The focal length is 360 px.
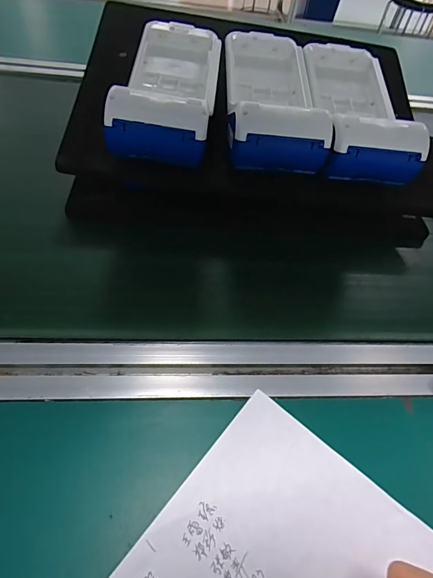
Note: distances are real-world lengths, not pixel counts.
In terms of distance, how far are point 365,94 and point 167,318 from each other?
30.7 cm

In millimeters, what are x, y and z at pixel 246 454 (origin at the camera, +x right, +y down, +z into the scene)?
(17, 98, 214)

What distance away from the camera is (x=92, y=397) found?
23.1 cm

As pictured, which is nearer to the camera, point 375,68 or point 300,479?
point 300,479

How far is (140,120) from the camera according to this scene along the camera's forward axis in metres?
0.270

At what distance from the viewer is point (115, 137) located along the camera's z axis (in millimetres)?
278

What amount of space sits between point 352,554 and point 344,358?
120 millimetres

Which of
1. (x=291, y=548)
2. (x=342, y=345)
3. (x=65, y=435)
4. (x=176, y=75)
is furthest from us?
(x=65, y=435)

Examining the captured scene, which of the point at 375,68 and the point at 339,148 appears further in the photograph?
the point at 375,68

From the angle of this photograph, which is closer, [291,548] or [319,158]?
[291,548]

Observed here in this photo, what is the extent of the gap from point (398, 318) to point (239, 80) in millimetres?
269

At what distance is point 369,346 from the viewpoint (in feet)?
0.907

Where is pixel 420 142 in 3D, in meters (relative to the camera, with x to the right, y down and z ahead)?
(0.162, -0.117, 0.289)

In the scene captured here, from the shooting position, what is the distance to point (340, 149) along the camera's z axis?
28.7cm

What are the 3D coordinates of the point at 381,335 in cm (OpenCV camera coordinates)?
(13.0, 3.6, 28.5)

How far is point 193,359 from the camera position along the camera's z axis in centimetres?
26.1

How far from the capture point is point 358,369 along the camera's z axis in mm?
276

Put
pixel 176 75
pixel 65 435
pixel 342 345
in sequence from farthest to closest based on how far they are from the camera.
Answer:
pixel 65 435
pixel 176 75
pixel 342 345

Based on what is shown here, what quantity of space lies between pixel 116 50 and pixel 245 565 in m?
0.459

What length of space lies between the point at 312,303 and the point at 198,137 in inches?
6.28

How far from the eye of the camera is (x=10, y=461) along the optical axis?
1.112 ft

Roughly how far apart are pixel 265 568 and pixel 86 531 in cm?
28.4

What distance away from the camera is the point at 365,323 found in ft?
0.960
